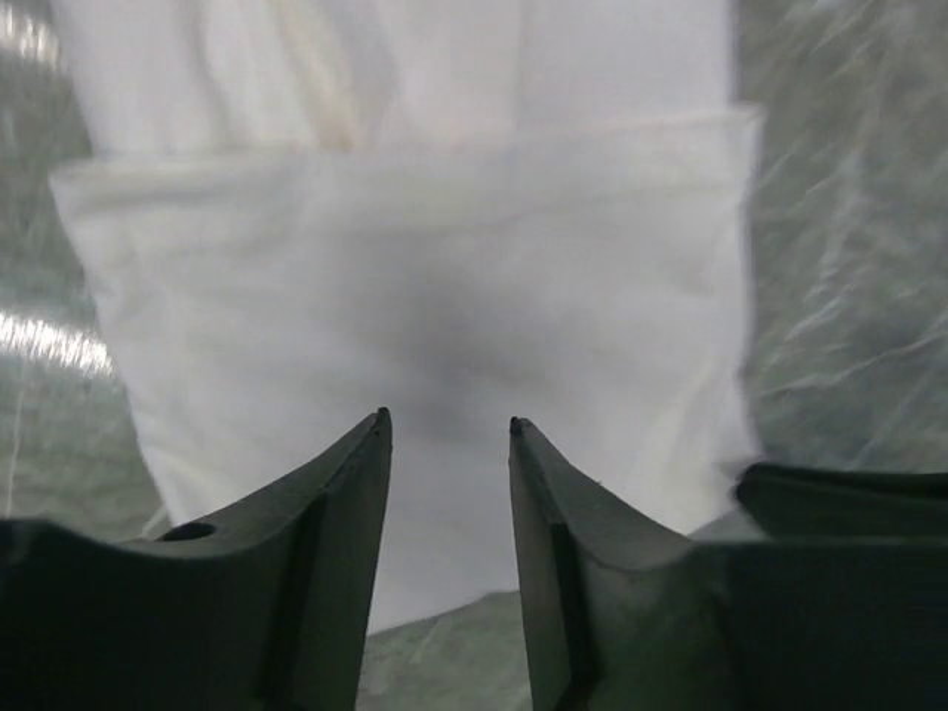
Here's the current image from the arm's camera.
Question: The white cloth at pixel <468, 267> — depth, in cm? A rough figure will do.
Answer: 22 cm

